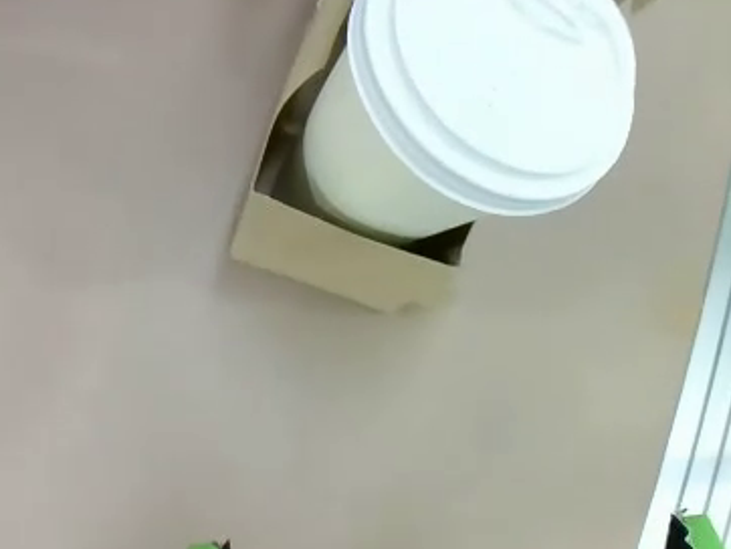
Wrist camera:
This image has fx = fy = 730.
What's the range from the camera to pixel [437, 317]? (Unit: inches) Just the number. 14.3
Distance, the seated cup seen at [475, 73] to pixel [437, 317]? (Unit: inches) Just the number. 7.5
Q: distance between pixel [19, 517] and pixel [521, 19]? (Unit: inches) Just the number. 11.1
Need depth of the seated cup seen at [475, 73] from the camera. (Unit: inches) Just the number. 7.5
